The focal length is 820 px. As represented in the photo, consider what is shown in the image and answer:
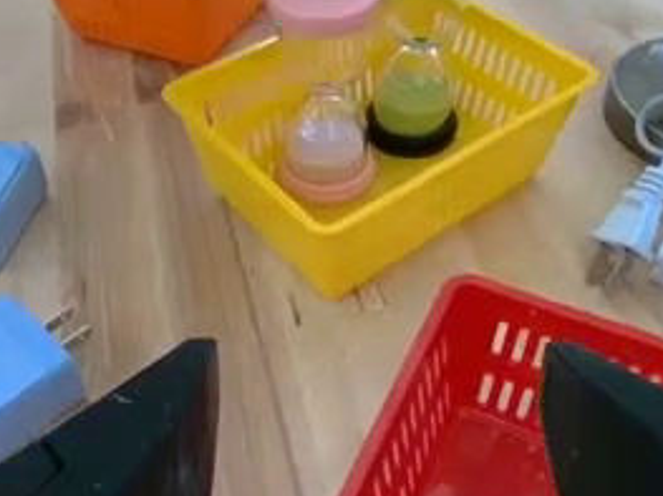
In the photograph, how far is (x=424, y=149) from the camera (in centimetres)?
39.2

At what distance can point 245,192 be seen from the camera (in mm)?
332

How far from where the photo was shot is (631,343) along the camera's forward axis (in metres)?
0.254

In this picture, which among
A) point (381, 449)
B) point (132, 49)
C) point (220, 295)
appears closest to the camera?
point (381, 449)

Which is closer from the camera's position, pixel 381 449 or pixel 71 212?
pixel 381 449

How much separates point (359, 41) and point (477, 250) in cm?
10.6

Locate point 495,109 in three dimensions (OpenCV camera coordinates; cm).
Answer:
(7.7, -6.6, 38.9)

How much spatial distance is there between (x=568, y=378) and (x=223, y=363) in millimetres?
232

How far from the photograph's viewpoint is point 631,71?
41.3cm

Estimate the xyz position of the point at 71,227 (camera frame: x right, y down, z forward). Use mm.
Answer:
(-117, -9, 365)

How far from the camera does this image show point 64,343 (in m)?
0.311

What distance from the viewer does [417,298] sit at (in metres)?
0.338

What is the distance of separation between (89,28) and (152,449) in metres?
0.424

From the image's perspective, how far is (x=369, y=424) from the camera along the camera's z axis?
0.977ft

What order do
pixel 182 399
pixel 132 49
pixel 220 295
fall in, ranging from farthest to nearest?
pixel 132 49 → pixel 220 295 → pixel 182 399

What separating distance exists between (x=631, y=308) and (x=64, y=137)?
279 mm

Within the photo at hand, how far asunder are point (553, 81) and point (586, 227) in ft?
0.216

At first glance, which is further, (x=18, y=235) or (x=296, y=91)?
(x=296, y=91)

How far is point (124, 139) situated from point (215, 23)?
8.1cm

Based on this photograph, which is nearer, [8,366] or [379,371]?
[8,366]

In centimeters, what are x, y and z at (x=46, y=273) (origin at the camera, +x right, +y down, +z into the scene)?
(-12.3, 1.1, 34.7)

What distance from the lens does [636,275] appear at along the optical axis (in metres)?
0.344

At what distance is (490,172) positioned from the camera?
1.127 feet
